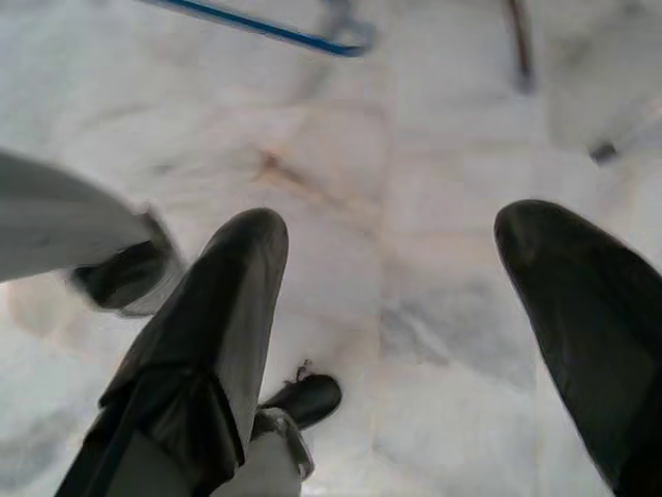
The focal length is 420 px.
- nearest to cam (pixel (554, 376)|pixel (306, 80)): pixel (554, 376)
- pixel (306, 80) to pixel (530, 311) straight line: 794 millimeters
- pixel (211, 68) observed depth: 824 millimeters
- measured depth of pixel (84, 134): 830 millimeters
- pixel (73, 378) depth from viewpoint: 694 millimeters
- pixel (530, 311) depth (from camera): 86 millimeters
- pixel (327, 89) observed depth: 798 millimeters
